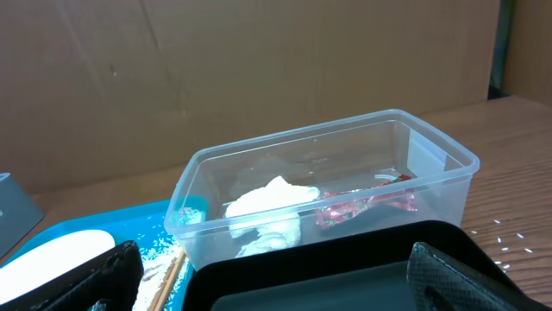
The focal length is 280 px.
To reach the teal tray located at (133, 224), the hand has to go left.
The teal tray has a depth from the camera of 46 centimeters.
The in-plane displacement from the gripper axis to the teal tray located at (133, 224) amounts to 23 centimeters to the left and 22 centimeters down.
